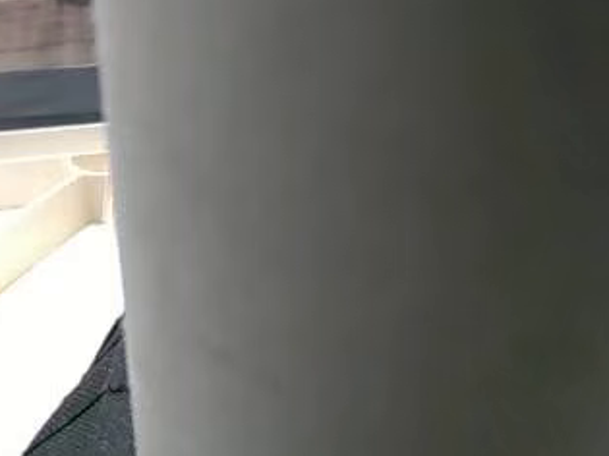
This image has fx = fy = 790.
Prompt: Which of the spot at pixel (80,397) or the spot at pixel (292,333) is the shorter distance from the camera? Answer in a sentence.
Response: The spot at pixel (292,333) is the nearer one.

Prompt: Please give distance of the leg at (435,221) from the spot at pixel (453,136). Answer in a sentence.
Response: My estimate is 0.5cm.

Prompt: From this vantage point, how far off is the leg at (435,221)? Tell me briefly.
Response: Estimated at 4.5cm.

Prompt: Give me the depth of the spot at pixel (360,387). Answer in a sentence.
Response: It's roughly 5.0cm from the lens.

